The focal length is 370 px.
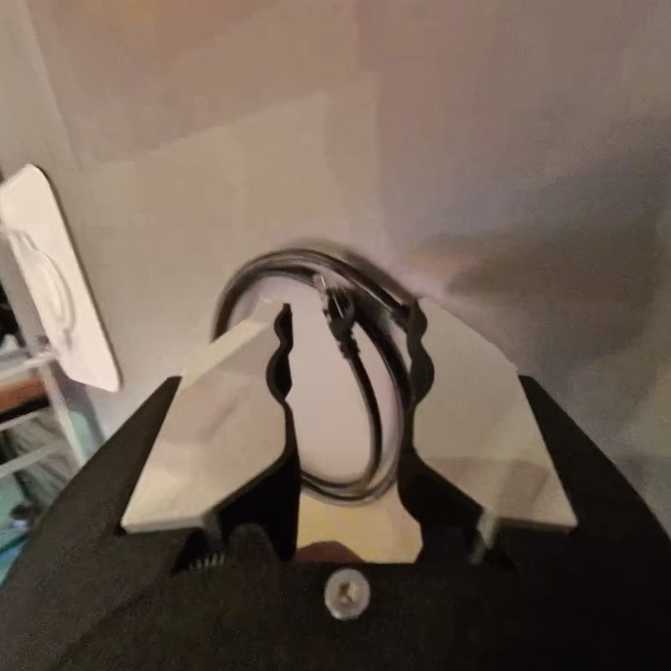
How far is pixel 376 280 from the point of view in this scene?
168 mm

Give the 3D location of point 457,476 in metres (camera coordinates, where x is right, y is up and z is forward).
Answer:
(0.022, -0.026, 0.067)

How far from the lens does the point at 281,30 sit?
15.6cm

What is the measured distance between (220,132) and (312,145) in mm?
62

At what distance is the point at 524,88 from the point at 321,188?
0.087 meters

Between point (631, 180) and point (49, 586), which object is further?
point (631, 180)

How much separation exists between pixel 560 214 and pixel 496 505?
0.098 metres

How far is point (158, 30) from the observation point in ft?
0.656

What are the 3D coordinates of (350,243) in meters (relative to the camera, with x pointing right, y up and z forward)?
(0.007, 0.042, 0.170)

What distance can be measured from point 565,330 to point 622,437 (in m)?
0.042

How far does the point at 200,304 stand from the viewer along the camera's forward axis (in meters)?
0.261

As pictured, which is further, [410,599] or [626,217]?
[626,217]

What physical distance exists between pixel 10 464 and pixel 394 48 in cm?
450.3

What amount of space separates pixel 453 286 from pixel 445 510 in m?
0.099

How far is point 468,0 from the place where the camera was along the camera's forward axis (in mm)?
114

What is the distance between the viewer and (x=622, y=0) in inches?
3.67

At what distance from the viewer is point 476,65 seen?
118 mm

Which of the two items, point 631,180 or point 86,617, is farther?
point 631,180

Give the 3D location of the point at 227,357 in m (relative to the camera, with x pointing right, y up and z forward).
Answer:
(-0.028, -0.006, 0.098)

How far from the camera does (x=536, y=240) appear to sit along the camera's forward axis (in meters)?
0.123

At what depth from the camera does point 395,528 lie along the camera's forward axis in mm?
215
